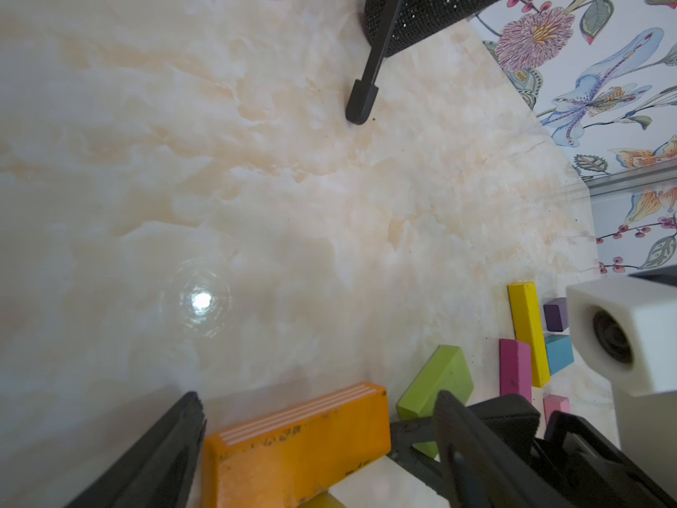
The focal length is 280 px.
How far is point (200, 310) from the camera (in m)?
0.11
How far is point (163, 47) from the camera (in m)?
0.11
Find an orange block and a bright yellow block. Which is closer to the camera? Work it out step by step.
Orange block: pixel (273, 461), depth ≈ 10.1 cm
Bright yellow block: pixel (524, 305), depth ≈ 27.4 cm
Depths: 10.1 < 27.4
Answer: orange block
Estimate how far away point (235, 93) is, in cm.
13.0
